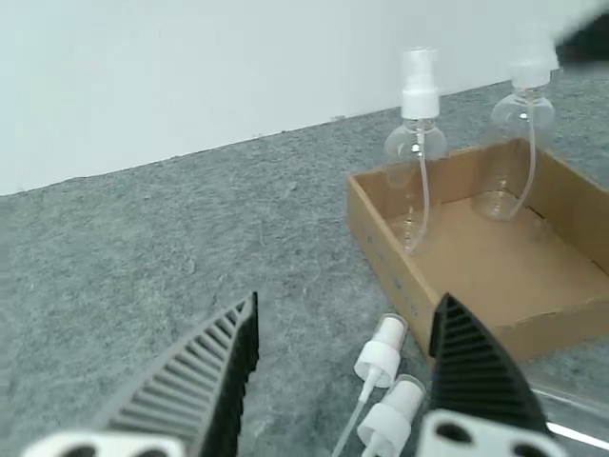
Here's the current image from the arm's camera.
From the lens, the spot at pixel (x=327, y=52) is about 44 centimetres away.
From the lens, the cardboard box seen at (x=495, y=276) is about 28 centimetres away.
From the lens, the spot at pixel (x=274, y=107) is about 45 centimetres away.
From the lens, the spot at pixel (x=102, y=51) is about 38 centimetres away.
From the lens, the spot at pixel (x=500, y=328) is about 21 centimetres away.
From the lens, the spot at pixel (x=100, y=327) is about 28 centimetres away.
